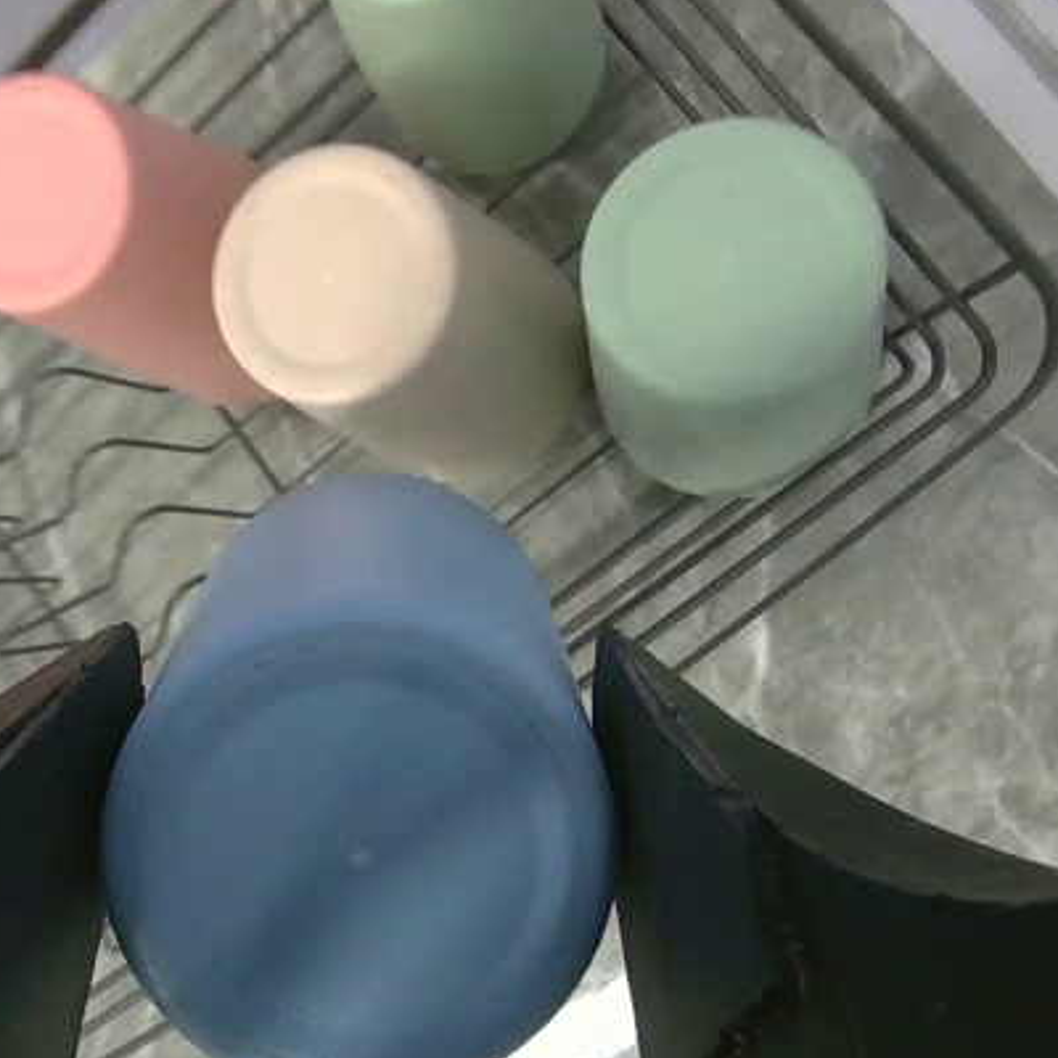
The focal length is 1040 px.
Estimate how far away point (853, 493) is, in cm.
34.8
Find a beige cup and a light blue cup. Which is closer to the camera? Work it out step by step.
Beige cup: at (390, 310), depth ≈ 23.5 cm
Light blue cup: at (361, 829), depth ≈ 11.2 cm
Comparison: 11.2 < 23.5
Closer to the camera: light blue cup
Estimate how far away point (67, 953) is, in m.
0.115
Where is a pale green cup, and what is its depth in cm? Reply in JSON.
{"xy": [466, 1], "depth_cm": 25.9}
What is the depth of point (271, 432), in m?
0.407
